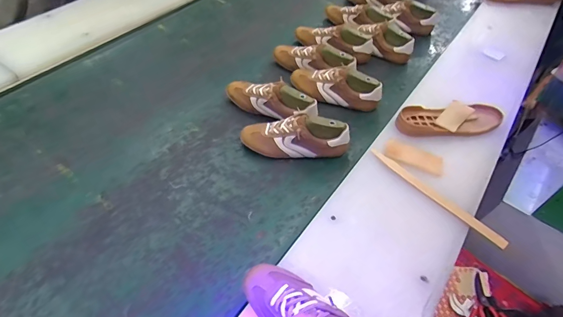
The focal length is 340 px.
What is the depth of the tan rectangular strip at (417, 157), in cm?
75.8
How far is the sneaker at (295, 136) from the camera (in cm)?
81.0
